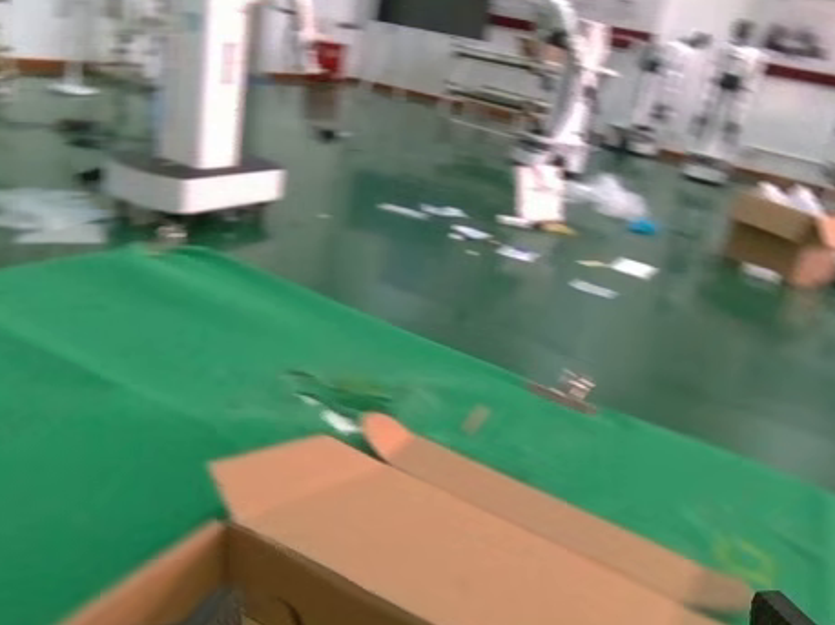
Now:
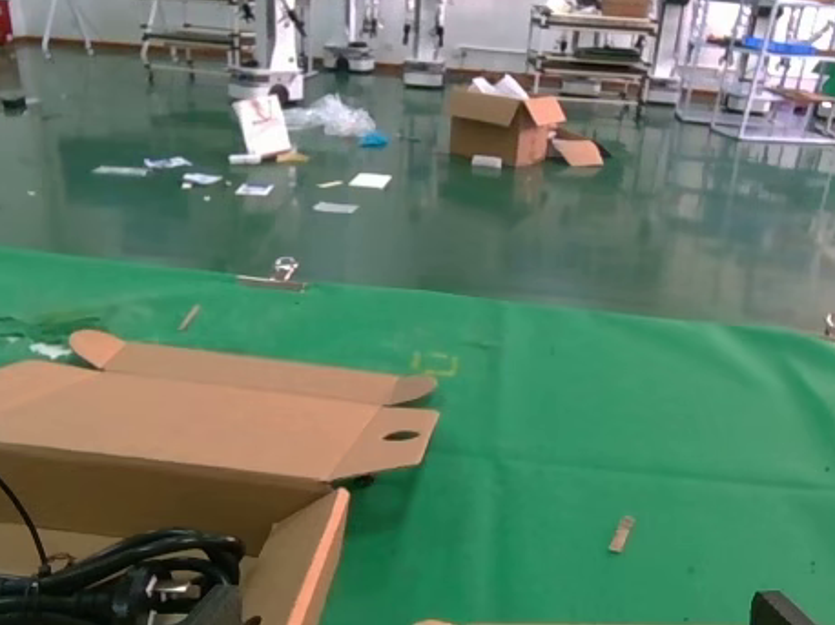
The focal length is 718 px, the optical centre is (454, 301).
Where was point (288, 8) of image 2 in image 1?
[586, 84]
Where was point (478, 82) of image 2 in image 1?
[768, 189]
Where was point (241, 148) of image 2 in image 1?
[511, 209]
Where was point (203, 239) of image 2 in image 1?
[458, 291]
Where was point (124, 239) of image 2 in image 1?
[390, 275]
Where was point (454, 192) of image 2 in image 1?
[716, 296]
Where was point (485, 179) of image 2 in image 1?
[753, 290]
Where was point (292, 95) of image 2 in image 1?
[569, 167]
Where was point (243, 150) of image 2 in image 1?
[512, 212]
